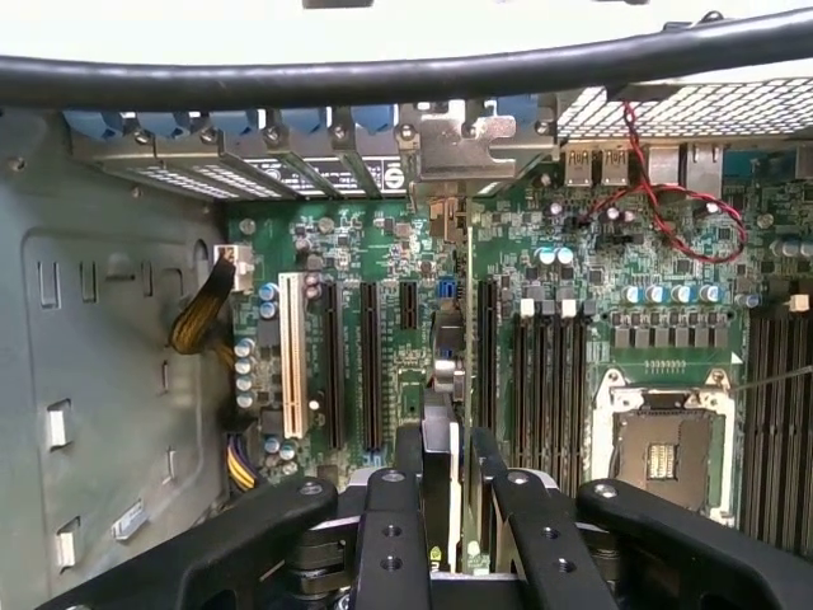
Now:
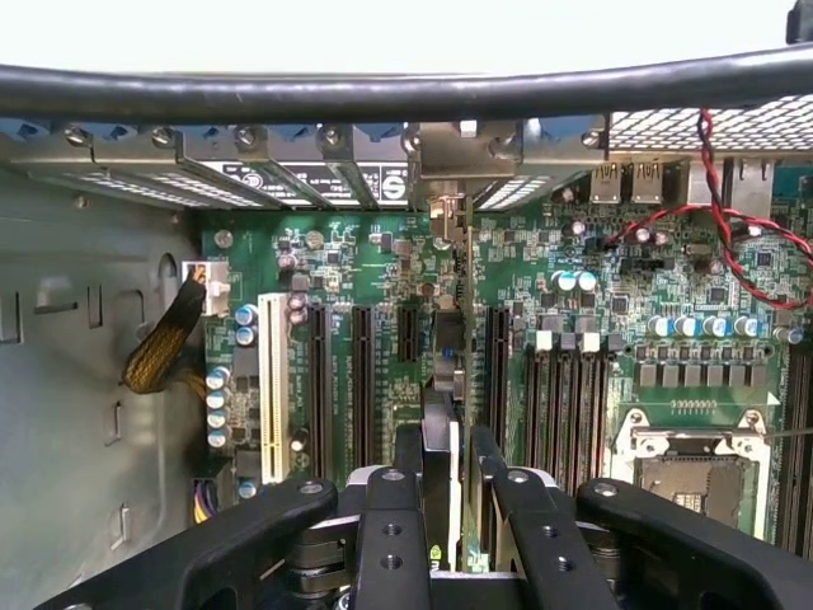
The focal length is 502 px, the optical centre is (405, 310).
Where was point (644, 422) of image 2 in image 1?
[621, 381]
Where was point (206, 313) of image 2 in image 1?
[235, 288]
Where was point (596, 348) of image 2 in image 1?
[573, 314]
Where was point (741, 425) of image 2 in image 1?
[708, 382]
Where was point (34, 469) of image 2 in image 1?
[107, 405]
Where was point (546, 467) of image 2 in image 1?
[534, 424]
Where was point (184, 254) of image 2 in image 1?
[214, 240]
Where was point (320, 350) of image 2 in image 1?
[333, 321]
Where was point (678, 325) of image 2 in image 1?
[648, 294]
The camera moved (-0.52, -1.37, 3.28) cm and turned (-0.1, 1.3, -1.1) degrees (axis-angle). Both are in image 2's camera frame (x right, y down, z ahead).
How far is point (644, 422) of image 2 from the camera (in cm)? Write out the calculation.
In image 1: (621, 381)
Lens distortion: small
With the camera's turn undone = (621, 381) rotated by (0.1, -1.3, 1.1) degrees = (606, 383)
Shift in y = 383 − 422 = -39 px
Pixels from centre = 383 − 310 = 73 px
Depth = (focal length × move down − pixels from centre × move ahead) ÷ shift = (502 × (-1.37) − 73 × 3.28) ÷ (-39) = (-687.74 − 239.44) ÷ (-39) = -927.18 ÷ (-39) = 23.8 cm
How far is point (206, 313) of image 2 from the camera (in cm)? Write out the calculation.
In image 1: (235, 288)
Lens distortion: small
With the camera's turn undone = (235, 288) rotated by (0.1, -1.3, 1.1) degrees = (223, 284)
Shift in y = 284 − 313 = -29 px
Pixels from centre = 284 − 310 = -26 px
Depth = (focal length × move down − pixels from centre × move ahead) ÷ shift = (502 × (-1.37) − (-26) × 3.28) ÷ (-29) = (-687.74 − (-85.28)) ÷ (-29) = -602.46 ÷ (-29) = 20.8 cm
